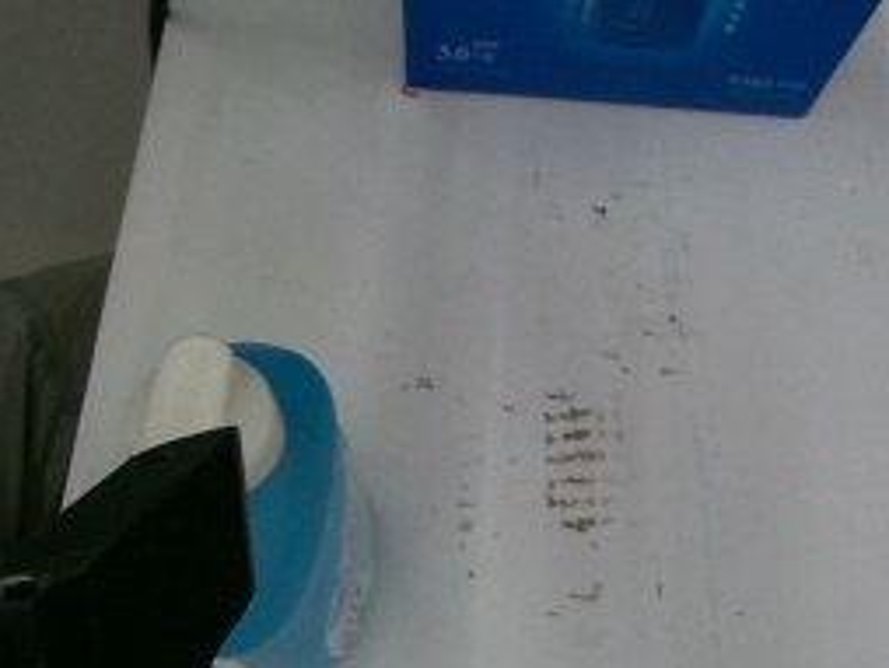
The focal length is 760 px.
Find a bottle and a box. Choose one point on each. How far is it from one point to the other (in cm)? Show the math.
Bottle: pixel (285, 508), depth ≈ 19.2 cm
Box: pixel (635, 54), depth ≈ 42.0 cm
Offset across the image ≈ 25.8 cm
Depth offset = 42.0 - 19.2 = 22.8 cm
Straight-line distance = √(offset across the image² + depth offset²) = √(25.8² + 22.8²) = 34.4 cm
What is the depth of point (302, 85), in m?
0.442
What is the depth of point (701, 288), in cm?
41.5
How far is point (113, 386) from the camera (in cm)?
36.8
